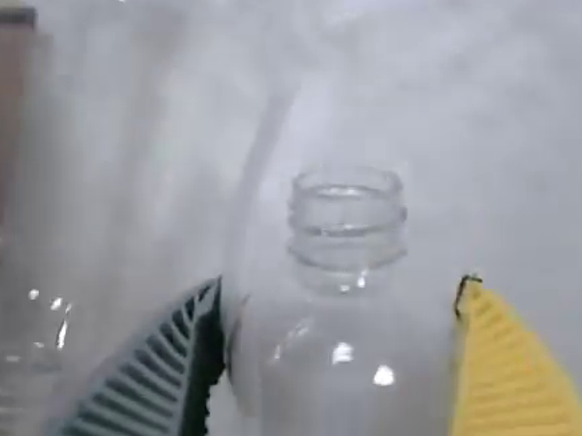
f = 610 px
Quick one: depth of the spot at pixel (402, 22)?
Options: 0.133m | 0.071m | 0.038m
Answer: 0.133m
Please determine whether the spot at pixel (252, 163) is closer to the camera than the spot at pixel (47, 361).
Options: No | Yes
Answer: Yes
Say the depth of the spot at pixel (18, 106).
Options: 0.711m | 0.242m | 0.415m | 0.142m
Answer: 0.142m
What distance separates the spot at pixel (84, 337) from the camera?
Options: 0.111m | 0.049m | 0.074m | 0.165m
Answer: 0.165m
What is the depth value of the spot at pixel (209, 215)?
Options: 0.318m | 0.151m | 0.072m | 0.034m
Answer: 0.151m
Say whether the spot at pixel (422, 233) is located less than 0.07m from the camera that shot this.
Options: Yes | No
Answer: No
